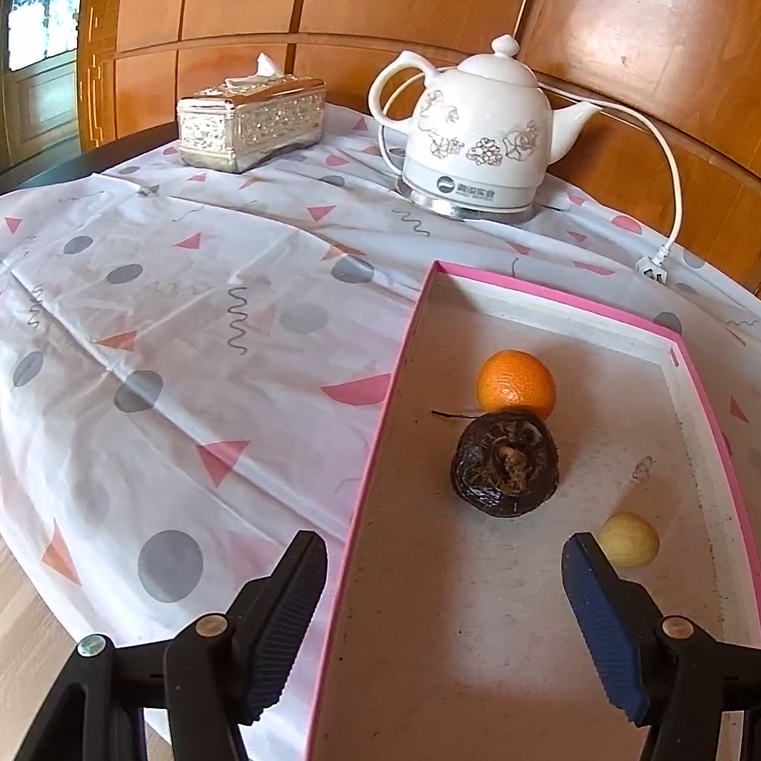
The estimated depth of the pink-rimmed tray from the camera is one hundred twenty-nine millimetres.
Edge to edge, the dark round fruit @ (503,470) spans forty-five millimetres.
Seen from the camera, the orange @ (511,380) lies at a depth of one hundred ninety-seven millimetres.
